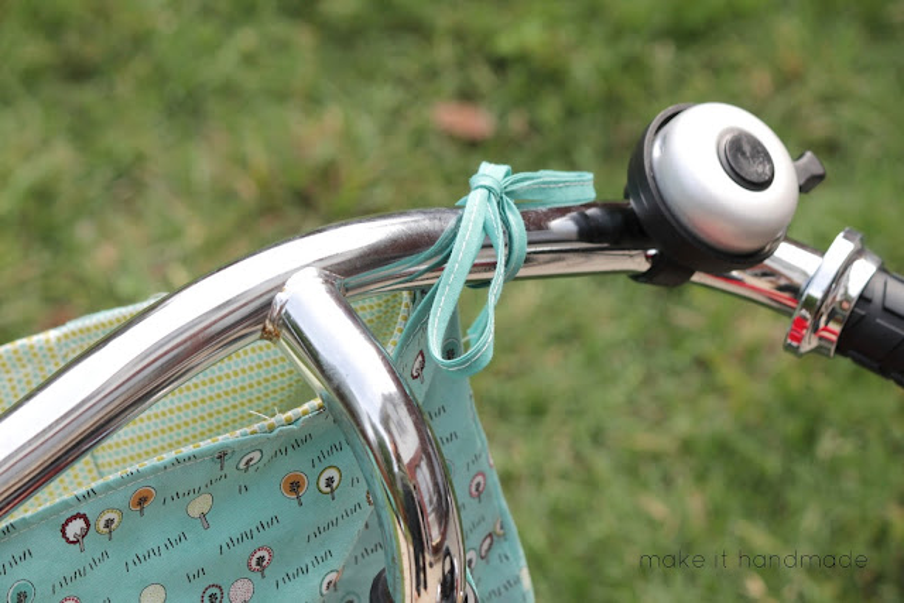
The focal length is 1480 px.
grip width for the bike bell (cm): 6.0
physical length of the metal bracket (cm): 4.9
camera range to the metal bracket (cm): 54.3
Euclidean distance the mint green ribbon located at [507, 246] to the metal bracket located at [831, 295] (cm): 13.4
